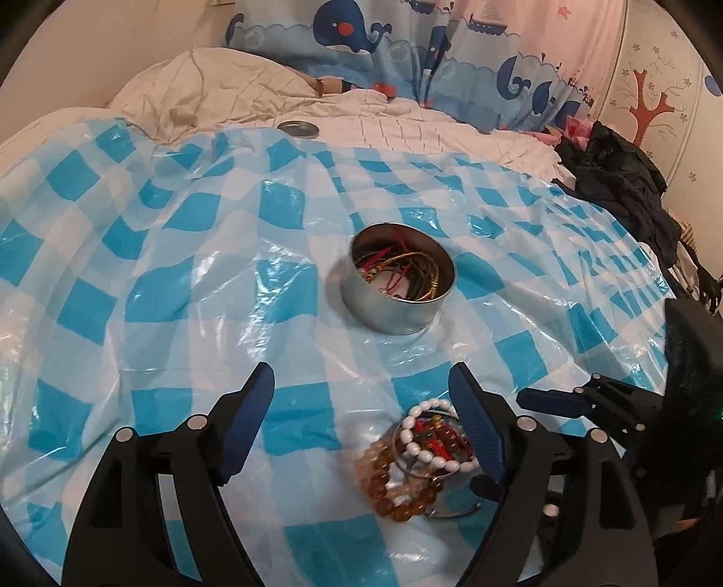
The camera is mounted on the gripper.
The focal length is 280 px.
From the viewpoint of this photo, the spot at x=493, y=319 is 260 mm away.
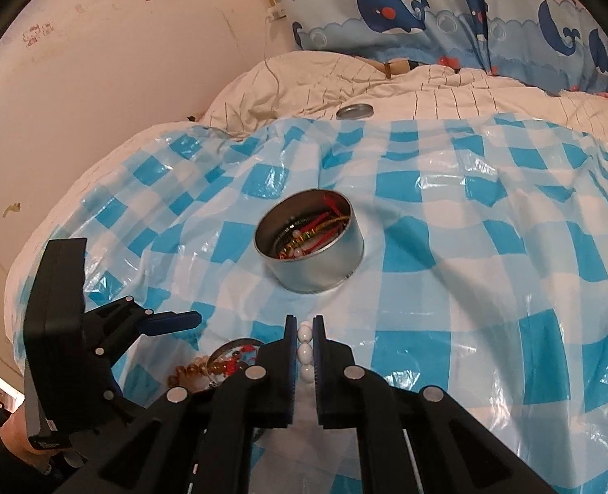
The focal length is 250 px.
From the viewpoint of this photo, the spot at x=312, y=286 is 222 mm away.
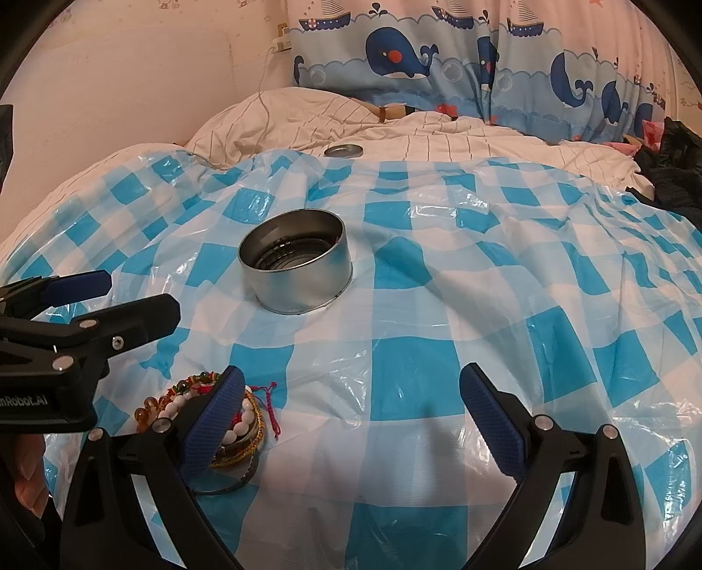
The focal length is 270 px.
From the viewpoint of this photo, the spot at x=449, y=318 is 186 mm away.
